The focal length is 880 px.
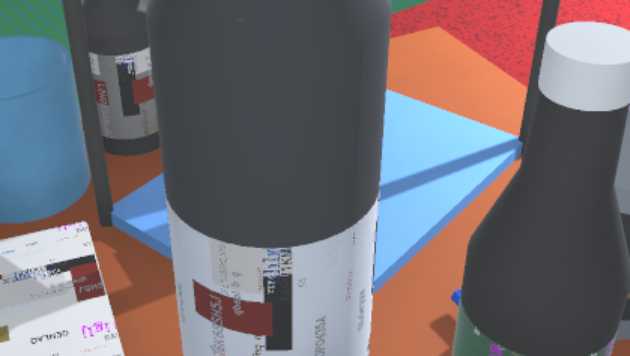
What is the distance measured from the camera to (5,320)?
1.560 feet

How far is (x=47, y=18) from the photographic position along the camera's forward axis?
2750 mm

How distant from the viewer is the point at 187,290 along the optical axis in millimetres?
360

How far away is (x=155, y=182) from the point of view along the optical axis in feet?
1.968

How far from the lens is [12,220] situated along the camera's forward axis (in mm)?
576
